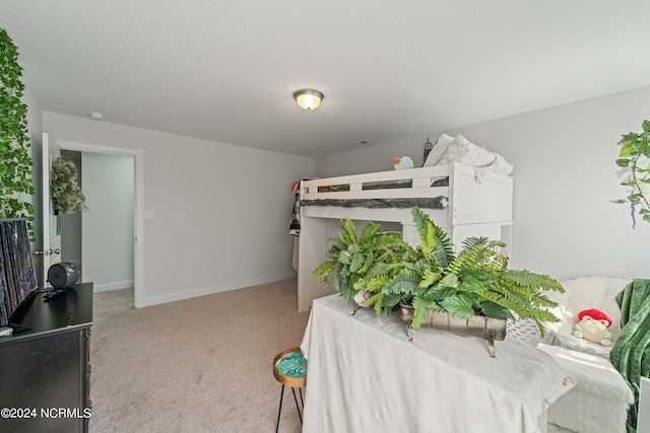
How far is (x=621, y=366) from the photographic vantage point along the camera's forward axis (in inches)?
63.6

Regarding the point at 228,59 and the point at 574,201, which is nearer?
the point at 228,59

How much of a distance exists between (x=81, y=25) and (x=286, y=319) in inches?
115

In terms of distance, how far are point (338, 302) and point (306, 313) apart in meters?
2.12

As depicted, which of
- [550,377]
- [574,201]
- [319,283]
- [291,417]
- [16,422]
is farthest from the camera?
[319,283]

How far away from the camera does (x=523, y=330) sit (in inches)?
93.1

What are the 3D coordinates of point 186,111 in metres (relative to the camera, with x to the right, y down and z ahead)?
(-1.38, -1.05, 2.75)

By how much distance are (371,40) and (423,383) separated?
5.64 ft

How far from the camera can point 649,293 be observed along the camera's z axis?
5.85 feet

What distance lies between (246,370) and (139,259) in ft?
7.37

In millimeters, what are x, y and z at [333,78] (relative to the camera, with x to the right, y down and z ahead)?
(64, -1028, 2053)

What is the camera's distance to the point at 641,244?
2111 millimetres

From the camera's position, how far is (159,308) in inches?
136

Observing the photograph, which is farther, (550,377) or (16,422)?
(16,422)

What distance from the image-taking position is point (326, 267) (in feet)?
4.56

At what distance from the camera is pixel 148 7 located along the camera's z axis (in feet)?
4.44

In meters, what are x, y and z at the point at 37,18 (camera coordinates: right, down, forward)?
(-1.50, -1.03, 1.44)

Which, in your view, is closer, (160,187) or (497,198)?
(497,198)

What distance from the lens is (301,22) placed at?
1.45 metres

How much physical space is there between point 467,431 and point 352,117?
2.66 meters

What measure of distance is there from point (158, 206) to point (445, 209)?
343 cm

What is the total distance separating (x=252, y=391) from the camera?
6.38ft

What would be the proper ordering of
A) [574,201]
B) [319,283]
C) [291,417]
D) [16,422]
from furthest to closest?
1. [319,283]
2. [574,201]
3. [291,417]
4. [16,422]
